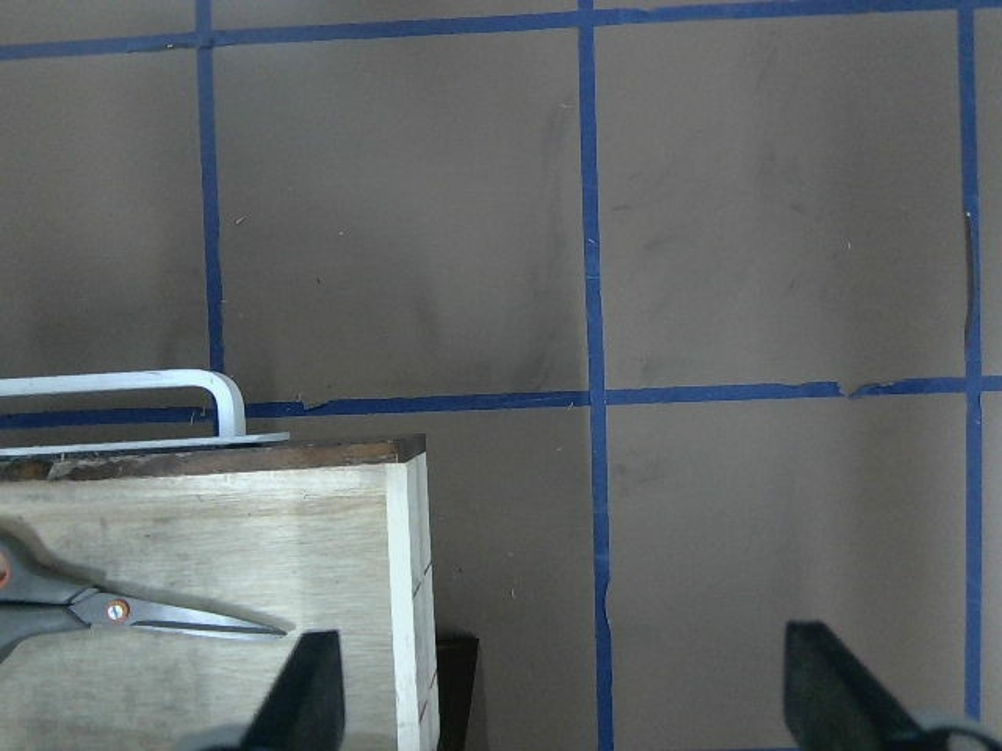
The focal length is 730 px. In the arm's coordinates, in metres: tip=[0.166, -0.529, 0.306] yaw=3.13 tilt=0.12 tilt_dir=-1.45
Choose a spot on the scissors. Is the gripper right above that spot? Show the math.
Scissors: pixel (43, 601)
Going straight down, the gripper lands at: (536, 474)
Offset right in the picture ≈ -0.238 m
Offset up in the picture ≈ -0.041 m
Picture right, in the arm's axes = (cos(yaw), sin(yaw)) = (cos(3.13), sin(3.13)) = (-1.000, 0.012)
Picture up, in the arm's axes = (-sin(yaw), cos(yaw)) = (-0.012, -1.000)
Move = offset right * picture right + offset up * picture up = -0.238 * (-1.000, 0.012) + (-0.041) * (-0.012, -1.000) = (0.238, 0.038) m
Target = tip + move = (0.166, -0.529) + (0.238, 0.038) = (0.404, -0.491) m
Distance to move = sqrt(0.238^2 + 0.038^2) = 0.241 m
Lined up (within 0.02 m)? 0.241 >= 0.02, so no
